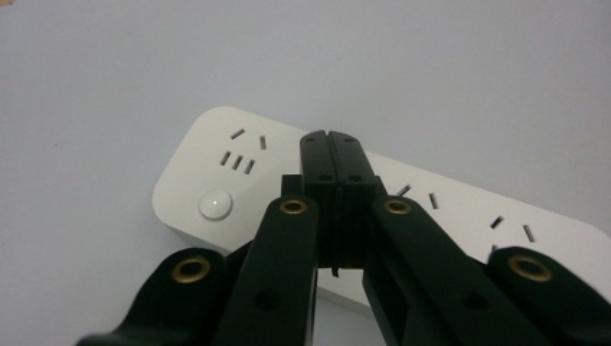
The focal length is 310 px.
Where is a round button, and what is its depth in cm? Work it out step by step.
Position in the image: (215, 201)
Endpoints: (199, 204), (231, 204)
Size in pixels = 231 - 199 = 32 px
Actual size: about 1.4 cm
Distance from the camera = focal length * actual size / size in pixels = 310 * 1.4 / 32 = 13.6 cm
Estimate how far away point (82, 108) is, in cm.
20.3
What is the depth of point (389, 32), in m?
0.231
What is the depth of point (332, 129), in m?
0.195
